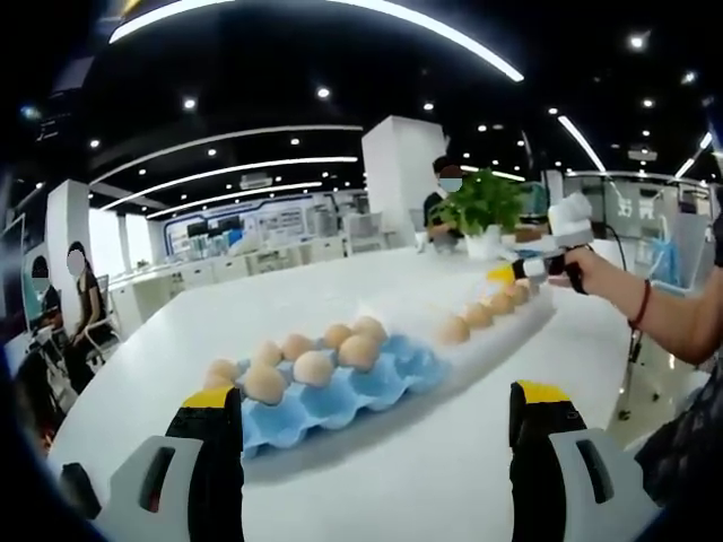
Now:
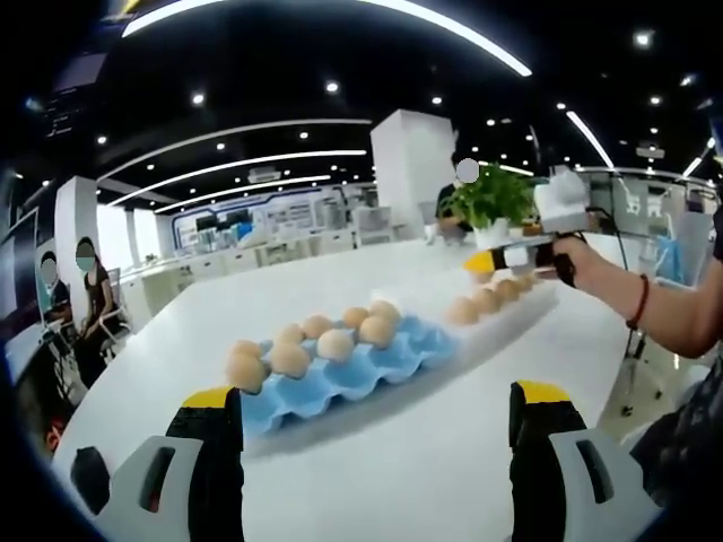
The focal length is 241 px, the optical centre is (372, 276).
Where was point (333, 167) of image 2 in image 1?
[325, 174]
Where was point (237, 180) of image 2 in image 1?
[229, 186]
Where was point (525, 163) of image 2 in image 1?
[517, 168]
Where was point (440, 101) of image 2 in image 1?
[431, 106]
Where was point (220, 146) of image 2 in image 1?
[212, 151]
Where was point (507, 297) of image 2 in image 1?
[502, 310]
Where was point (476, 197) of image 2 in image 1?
[467, 203]
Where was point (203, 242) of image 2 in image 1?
[195, 248]
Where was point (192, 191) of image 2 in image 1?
[183, 197]
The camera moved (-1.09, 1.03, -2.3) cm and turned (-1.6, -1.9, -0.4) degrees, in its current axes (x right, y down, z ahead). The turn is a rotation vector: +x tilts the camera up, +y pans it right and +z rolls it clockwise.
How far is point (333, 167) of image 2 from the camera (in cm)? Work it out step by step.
Match in image 1: (325, 174)
Lens distortion: too large to triangulate
Estimated depth: about 534.4 cm
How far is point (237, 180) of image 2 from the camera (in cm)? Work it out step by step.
Match in image 1: (229, 186)
Lens distortion: too large to triangulate
Estimated depth: about 482.2 cm
